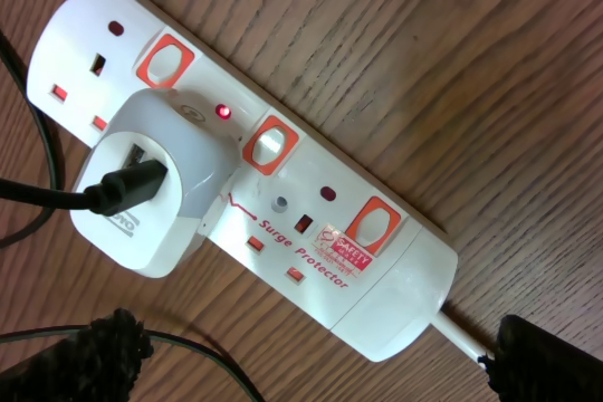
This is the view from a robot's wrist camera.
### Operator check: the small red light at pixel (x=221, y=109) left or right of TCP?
Hmm, left.

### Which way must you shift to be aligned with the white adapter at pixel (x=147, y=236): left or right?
Pretty sure it's left.

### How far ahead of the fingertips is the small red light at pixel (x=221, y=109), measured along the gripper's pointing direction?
7.7 centimeters from the fingertips.

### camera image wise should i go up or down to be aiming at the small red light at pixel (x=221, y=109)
The gripper should go up.

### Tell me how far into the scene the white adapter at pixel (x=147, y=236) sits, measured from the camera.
About 13.5 centimeters.

